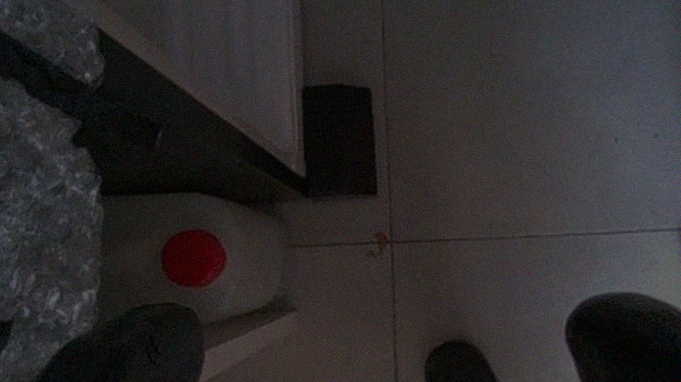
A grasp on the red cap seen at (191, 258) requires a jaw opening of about 5 cm.
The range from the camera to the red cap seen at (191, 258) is 46 cm.
